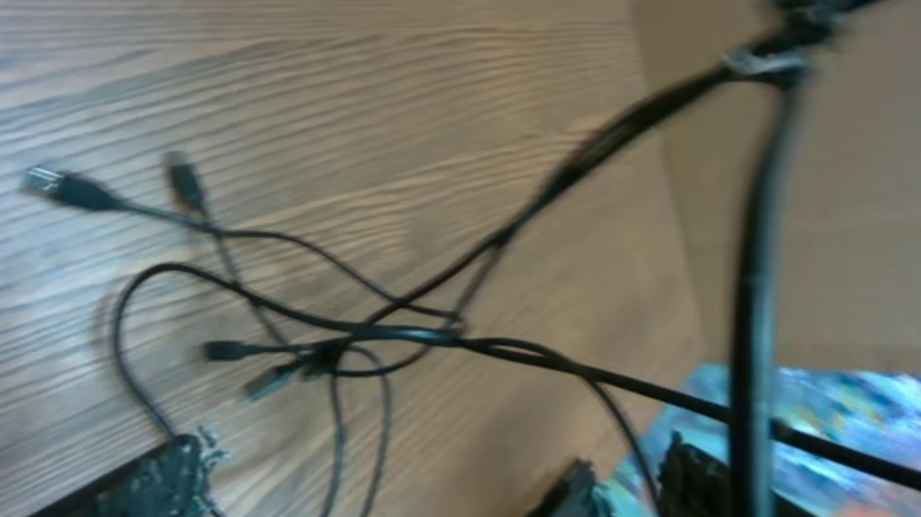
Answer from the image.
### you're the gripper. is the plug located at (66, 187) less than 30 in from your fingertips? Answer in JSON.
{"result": true}

